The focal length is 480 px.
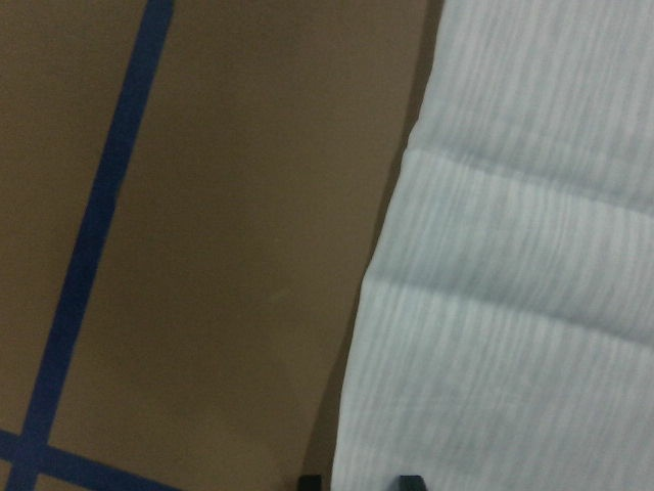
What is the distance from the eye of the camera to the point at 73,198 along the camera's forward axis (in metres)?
0.158

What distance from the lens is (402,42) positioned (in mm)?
153

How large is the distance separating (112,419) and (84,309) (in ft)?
0.124

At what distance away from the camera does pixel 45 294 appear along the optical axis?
6.23 inches

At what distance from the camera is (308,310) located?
0.505ft

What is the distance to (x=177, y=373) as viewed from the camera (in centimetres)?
15.6

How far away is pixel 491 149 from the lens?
0.150 m

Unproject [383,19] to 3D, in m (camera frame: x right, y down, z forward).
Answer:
(0.018, -0.074, 0.153)

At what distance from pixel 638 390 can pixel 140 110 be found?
18.1cm

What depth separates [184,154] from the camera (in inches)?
6.15

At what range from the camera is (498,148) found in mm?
149

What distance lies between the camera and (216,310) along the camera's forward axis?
0.155 metres

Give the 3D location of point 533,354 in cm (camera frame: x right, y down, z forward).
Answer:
(6.4, 3.3, 14.7)

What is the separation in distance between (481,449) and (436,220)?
0.073 meters

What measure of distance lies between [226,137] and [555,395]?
132 mm

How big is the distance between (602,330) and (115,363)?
15.6 centimetres

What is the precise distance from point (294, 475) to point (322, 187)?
0.093 m

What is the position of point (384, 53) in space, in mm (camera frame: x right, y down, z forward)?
(18, -63, 153)
